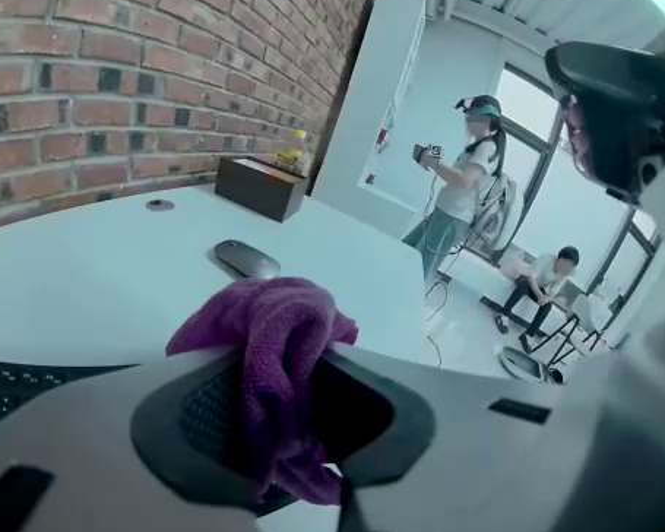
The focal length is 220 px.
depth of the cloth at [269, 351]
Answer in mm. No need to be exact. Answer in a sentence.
I'd say 90 millimeters.
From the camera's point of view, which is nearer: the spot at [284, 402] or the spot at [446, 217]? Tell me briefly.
Looks like the spot at [284, 402].
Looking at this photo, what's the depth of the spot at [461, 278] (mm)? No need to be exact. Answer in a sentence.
That's 2589 millimeters.
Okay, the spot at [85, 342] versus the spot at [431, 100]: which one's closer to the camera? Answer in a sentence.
The closer one is the spot at [85, 342].
